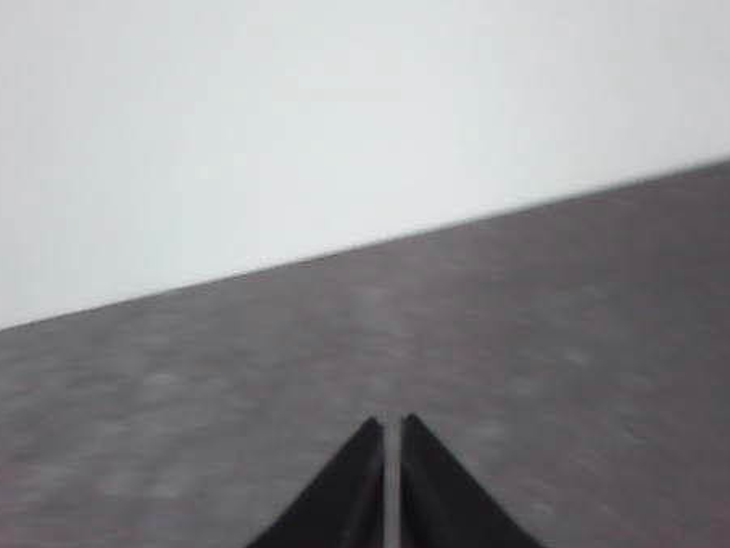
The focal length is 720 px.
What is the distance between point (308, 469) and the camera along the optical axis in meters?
0.519

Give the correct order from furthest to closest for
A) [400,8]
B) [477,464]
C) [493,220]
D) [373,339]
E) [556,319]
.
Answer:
[493,220], [400,8], [373,339], [556,319], [477,464]

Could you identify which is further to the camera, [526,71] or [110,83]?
[110,83]

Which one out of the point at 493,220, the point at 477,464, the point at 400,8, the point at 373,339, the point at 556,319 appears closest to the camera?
the point at 477,464

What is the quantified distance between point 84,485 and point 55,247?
1.370 feet

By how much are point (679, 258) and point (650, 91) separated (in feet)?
0.615

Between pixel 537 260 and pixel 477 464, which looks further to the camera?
pixel 537 260

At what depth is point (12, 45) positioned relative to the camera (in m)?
0.798

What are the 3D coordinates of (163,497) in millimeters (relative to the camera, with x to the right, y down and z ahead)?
(-150, 167, 551)

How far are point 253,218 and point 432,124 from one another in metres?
0.243

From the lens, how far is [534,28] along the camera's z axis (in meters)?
0.676

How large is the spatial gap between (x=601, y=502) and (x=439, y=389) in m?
0.166

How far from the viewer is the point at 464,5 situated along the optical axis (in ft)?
2.234

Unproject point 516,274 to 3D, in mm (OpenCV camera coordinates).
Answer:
(136, 1, 649)

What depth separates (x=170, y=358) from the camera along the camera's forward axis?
75.3 centimetres

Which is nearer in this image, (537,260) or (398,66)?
(537,260)

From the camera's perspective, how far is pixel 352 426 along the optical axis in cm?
54.5

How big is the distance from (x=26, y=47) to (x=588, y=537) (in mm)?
741

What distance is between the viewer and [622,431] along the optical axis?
44.2cm

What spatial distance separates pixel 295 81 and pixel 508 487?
485 mm

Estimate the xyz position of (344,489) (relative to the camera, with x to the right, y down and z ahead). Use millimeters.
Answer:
(-3, 28, 96)

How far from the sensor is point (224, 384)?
0.665 metres

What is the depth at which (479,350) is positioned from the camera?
570mm
